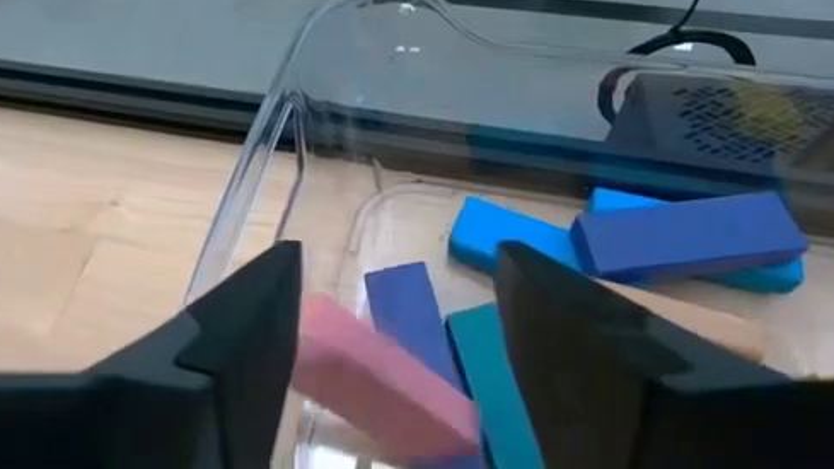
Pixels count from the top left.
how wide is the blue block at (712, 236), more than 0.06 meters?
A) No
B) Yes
A

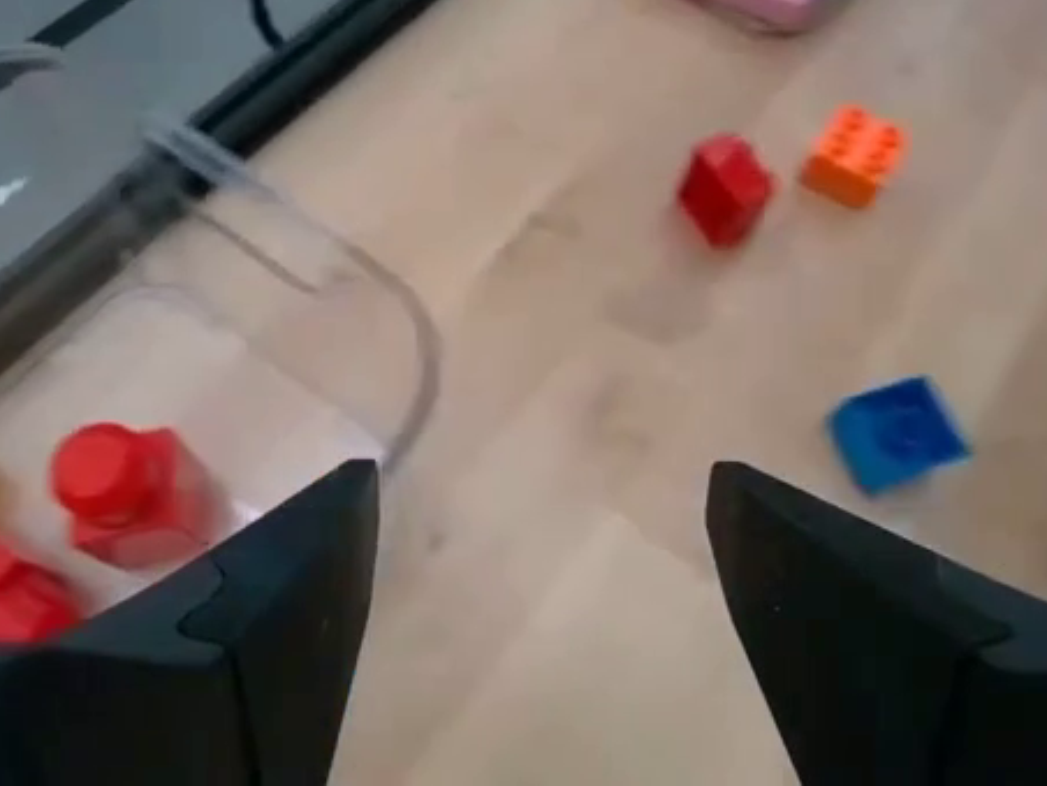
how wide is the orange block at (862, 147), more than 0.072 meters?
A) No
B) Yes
A

